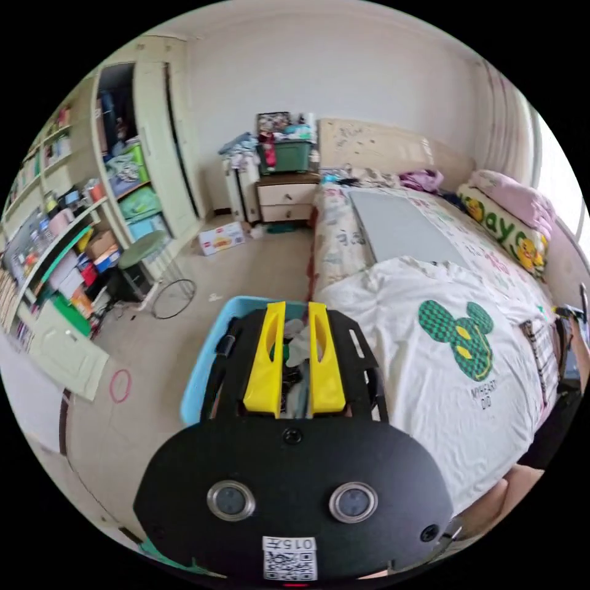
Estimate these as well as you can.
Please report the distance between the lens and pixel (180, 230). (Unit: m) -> Around 1.39m
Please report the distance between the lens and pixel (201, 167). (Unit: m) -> Around 1.36m
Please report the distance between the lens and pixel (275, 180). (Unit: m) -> Around 1.19m
